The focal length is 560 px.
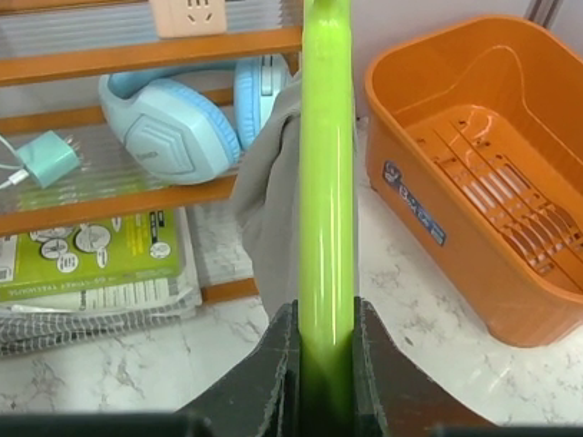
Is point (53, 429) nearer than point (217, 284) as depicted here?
Yes

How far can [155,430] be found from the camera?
0.119 ft

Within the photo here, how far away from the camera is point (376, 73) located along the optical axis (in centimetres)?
66.0

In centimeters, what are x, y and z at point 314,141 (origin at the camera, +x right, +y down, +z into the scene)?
(0.5, -1.7, 12.3)

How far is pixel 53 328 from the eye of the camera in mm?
597

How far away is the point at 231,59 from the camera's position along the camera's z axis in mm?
523

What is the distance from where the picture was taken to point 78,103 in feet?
2.063

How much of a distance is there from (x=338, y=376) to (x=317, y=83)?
0.064 meters

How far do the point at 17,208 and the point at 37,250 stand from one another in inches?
3.41

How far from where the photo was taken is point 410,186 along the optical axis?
0.639 m

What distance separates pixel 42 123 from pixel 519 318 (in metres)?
0.535

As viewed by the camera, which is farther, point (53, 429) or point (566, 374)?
point (566, 374)

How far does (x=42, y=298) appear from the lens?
0.602 m

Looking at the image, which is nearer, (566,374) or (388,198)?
(566,374)

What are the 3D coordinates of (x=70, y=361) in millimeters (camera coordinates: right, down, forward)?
(-239, 156, 621)

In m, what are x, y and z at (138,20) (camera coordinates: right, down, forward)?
(-0.130, -0.168, 0.498)

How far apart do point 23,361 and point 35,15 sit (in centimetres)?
35.7

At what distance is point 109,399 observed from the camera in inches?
23.53

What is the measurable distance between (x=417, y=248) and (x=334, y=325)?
0.615 metres

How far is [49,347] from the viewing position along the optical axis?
0.627m

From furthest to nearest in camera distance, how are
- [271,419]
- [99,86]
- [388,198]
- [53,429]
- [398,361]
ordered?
[388,198] > [99,86] > [398,361] > [271,419] > [53,429]

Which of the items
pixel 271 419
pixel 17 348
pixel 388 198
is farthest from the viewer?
pixel 388 198

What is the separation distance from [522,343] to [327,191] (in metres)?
0.579
